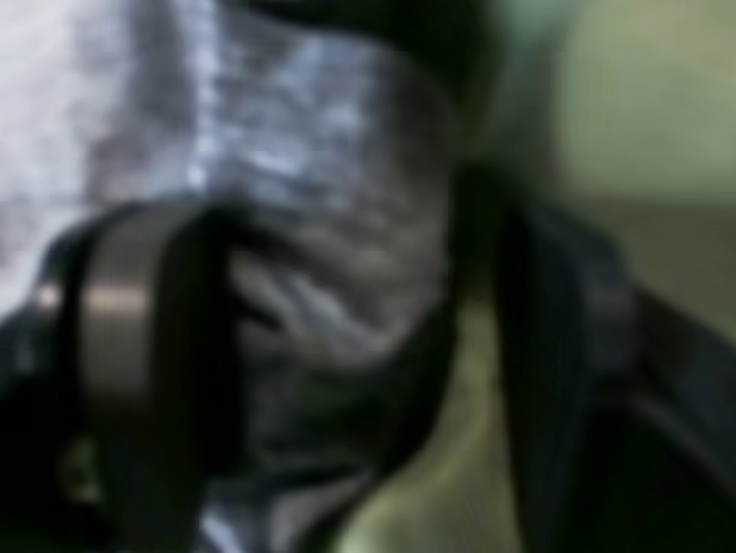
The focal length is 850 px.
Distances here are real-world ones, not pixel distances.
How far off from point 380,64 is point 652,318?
0.045 m

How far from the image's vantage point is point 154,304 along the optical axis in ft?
0.274

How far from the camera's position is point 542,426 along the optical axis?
0.297 ft

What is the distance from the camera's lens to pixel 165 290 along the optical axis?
0.282 ft

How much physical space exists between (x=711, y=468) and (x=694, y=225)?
0.157ft

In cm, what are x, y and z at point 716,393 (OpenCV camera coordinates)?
(3.1, 1.1, 7.6)

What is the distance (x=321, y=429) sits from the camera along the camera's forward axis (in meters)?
0.103

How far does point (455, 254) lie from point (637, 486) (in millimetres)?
47

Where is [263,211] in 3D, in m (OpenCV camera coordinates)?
(-0.013, -0.008, 0.104)

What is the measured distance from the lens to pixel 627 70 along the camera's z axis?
4.59 inches

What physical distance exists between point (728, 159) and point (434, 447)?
0.052m

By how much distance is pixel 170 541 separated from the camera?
0.091 meters

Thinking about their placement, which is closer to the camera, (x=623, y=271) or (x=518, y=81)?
(x=623, y=271)

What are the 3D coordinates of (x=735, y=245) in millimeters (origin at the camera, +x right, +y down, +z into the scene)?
(45, -4, 106)

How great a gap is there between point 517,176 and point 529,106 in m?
0.010

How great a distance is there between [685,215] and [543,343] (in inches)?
1.23

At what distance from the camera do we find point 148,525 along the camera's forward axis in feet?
0.294

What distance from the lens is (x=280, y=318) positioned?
0.100m

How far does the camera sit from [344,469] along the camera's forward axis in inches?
4.20
